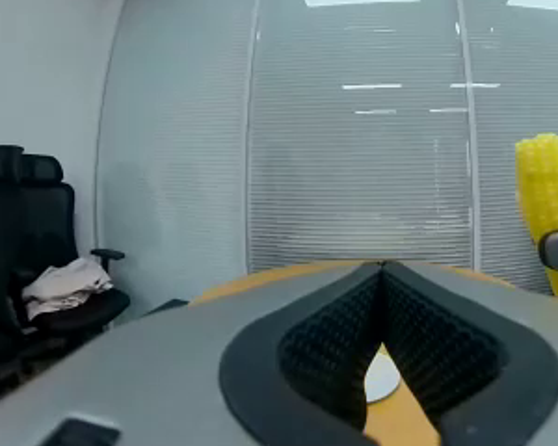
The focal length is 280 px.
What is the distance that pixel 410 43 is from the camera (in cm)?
97.7

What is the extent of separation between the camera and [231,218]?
1.453 m

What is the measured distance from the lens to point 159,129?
60.35 inches

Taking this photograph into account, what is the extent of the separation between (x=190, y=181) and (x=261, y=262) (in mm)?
542

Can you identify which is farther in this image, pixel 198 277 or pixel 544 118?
pixel 198 277

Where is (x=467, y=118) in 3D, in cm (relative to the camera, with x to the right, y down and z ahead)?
(79.4, -41.8, 95.1)

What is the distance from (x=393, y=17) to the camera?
979mm

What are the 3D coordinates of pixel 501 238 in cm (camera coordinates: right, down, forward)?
(93.0, 13.4, 99.6)

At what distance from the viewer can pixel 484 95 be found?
2.942 feet

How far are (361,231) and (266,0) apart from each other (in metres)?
1.262

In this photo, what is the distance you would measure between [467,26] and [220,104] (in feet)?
4.225

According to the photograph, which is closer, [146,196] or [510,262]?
[510,262]

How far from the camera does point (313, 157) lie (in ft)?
4.076

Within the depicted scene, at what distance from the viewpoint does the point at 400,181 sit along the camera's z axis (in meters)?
1.119

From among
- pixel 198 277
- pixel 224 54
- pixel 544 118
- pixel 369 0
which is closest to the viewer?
pixel 544 118

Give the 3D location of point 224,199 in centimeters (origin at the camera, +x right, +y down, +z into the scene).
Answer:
(-26.9, -10.8, 145.0)

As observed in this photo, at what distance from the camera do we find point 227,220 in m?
1.463

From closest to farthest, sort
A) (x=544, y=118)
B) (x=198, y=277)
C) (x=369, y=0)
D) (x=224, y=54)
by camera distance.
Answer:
1. (x=544, y=118)
2. (x=369, y=0)
3. (x=224, y=54)
4. (x=198, y=277)

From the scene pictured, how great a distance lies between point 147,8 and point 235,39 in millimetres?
755

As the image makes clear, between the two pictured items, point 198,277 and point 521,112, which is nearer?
point 521,112

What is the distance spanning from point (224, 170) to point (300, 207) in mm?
425

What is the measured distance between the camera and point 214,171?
144.3cm

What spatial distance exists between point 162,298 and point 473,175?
1754 millimetres
